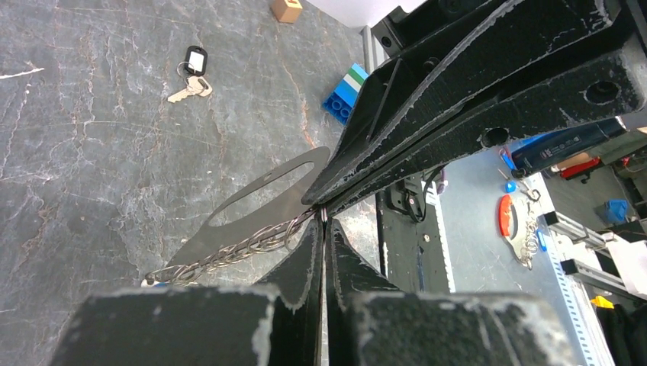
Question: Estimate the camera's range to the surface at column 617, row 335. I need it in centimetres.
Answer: 65.6 cm

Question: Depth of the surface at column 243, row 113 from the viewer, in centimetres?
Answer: 37.8 cm

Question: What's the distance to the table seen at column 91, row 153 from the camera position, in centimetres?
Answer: 26.8 cm

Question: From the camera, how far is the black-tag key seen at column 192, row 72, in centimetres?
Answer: 35.6 cm

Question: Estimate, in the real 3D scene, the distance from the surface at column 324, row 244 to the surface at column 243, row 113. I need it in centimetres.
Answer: 29.7 cm

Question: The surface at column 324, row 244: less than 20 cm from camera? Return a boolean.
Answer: True

